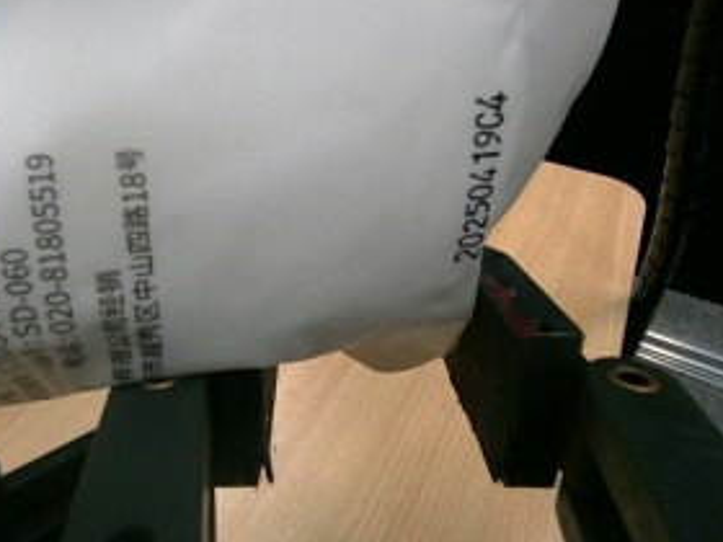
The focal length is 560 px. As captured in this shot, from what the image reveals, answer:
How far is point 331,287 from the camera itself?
0.066 meters

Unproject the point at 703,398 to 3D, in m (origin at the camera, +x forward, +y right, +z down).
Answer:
(1.017, 0.579, 0.217)

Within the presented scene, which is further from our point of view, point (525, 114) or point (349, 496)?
point (349, 496)

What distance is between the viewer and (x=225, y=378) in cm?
7.2

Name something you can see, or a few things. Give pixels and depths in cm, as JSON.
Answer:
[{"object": "pouch", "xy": [187, 150], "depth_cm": 5.4}]

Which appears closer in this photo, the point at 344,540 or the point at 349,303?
the point at 349,303

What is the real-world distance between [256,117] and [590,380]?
0.051m

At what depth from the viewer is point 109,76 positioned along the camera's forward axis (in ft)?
0.167

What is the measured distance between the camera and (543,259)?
287 millimetres

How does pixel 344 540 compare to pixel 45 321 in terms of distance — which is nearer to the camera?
pixel 45 321

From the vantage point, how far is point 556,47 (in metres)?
0.063

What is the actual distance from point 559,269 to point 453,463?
0.419 ft

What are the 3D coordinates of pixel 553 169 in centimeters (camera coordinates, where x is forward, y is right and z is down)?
(36.2, 11.9, -6.4)

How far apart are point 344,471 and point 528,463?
11.7 cm

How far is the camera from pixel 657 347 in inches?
43.11

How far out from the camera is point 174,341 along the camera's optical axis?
0.212 ft

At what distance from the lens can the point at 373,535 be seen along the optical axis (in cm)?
17.1

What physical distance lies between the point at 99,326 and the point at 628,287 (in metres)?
0.263
